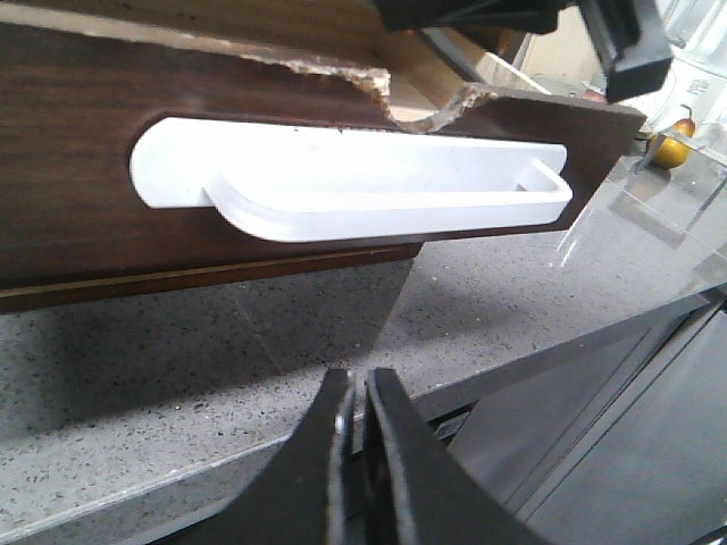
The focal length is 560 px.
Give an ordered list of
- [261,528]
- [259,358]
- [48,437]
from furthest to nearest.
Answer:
[259,358] > [48,437] > [261,528]

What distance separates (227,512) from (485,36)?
39.0 centimetres

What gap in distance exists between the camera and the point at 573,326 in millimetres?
484

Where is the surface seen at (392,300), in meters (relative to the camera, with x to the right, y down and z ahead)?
(0.022, 0.039, 0.426)

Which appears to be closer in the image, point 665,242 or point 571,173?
point 571,173

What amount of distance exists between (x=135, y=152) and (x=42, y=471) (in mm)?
162

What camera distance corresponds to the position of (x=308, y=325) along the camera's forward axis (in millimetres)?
372

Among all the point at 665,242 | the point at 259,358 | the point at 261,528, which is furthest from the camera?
the point at 665,242

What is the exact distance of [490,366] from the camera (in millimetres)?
402

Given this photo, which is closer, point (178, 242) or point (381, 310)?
point (178, 242)

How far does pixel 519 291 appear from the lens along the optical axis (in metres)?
0.500

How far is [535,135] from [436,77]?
0.171 m

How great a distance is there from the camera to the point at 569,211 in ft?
1.112

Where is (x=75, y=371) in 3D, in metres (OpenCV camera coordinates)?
(-0.145, 0.061, 0.284)

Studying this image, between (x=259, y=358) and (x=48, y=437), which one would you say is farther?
(x=259, y=358)

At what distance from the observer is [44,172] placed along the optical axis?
0.156m

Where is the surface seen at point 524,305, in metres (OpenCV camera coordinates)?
(0.138, 0.049, 0.484)

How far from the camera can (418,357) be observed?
385mm

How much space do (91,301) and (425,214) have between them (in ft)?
0.719

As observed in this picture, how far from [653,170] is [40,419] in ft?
3.342

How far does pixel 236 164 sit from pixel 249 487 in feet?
0.405

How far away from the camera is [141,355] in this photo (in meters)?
0.306

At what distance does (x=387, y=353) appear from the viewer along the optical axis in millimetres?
377
